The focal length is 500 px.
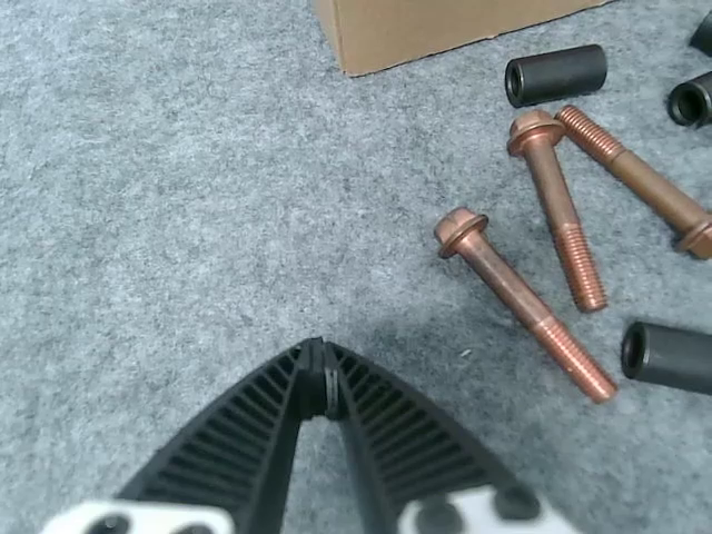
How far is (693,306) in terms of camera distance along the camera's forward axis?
167 mm

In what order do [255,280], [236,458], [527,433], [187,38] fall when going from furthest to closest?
[187,38], [255,280], [527,433], [236,458]

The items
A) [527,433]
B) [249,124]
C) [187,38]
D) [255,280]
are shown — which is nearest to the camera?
[527,433]

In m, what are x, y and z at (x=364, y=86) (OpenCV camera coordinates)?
(0.005, -0.078, 0.217)

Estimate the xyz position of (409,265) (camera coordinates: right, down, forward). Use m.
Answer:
(0.020, -0.001, 0.180)

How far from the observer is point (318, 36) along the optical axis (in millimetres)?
232

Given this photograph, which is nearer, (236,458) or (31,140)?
(236,458)

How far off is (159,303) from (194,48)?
127mm

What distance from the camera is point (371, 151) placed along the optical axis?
20.2 centimetres

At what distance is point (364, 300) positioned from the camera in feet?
0.575

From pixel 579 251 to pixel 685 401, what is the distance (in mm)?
55

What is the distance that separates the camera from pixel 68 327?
0.178 meters

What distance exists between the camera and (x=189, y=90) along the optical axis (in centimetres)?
22.3

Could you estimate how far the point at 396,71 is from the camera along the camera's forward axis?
0.718ft

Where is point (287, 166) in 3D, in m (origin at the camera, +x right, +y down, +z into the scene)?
(-0.027, -0.041, 0.202)

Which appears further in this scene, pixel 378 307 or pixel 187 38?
pixel 187 38

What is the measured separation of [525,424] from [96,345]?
14.5 cm

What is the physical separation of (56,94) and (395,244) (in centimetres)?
17.1

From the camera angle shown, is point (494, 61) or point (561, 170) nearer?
point (561, 170)

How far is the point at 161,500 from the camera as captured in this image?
0.260ft

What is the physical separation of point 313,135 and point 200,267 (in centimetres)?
7.1

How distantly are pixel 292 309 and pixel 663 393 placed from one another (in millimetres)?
122

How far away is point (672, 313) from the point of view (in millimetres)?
167
